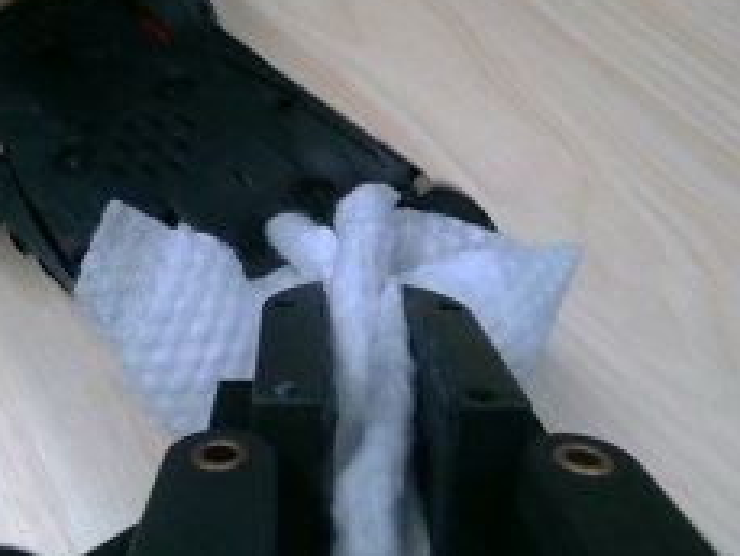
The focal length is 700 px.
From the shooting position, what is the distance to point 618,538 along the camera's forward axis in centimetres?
5.8

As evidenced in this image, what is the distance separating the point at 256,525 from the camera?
0.06 m

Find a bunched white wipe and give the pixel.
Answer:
(253, 305)

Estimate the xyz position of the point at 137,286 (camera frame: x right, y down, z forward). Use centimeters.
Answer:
(-3.5, 0.1, 10.1)

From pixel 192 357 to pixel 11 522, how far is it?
7.1 cm

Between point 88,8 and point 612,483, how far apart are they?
0.16m

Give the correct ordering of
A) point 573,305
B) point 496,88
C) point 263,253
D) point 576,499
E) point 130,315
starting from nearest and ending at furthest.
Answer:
point 576,499 → point 130,315 → point 263,253 → point 573,305 → point 496,88

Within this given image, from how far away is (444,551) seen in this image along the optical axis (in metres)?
0.07

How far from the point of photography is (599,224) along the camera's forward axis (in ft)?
0.59

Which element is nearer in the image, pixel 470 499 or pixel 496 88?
pixel 470 499

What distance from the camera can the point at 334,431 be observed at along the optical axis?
0.08 m

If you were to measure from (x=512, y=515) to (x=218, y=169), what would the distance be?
0.318 feet

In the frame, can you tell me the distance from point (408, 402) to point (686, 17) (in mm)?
189

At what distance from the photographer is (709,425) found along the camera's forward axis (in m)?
0.15

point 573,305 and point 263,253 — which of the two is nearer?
point 263,253

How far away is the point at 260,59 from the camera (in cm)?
16.2

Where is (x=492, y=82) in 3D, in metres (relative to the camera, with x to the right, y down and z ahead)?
(0.034, -0.056, 0.206)

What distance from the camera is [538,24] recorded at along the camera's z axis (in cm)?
22.1
